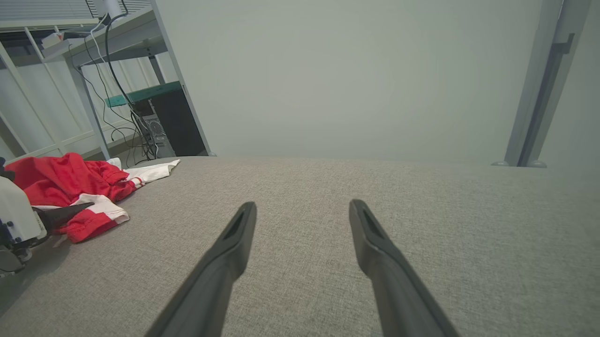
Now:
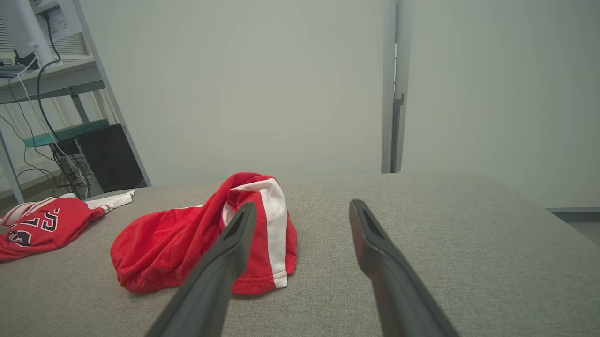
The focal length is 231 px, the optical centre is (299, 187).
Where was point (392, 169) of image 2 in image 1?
[523, 156]
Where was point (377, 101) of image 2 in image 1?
[523, 46]
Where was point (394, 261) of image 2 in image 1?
on the gripper
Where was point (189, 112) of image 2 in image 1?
[248, 68]
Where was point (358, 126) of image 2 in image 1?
[482, 85]
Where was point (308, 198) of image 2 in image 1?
[407, 206]
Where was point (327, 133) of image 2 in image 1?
[427, 95]
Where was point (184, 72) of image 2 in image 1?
[243, 14]
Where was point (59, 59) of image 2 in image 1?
[125, 12]
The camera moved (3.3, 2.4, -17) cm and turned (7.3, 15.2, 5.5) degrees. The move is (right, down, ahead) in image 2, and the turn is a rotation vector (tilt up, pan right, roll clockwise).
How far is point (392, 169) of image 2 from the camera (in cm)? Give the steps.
Same point in image 1: (523, 156)
Lens distortion: too large to triangulate
Depth by eye ≈ 82.1 cm
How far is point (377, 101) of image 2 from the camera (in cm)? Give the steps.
Same point in image 1: (523, 46)
Lens distortion: too large to triangulate
Depth by eye ≈ 72.3 cm
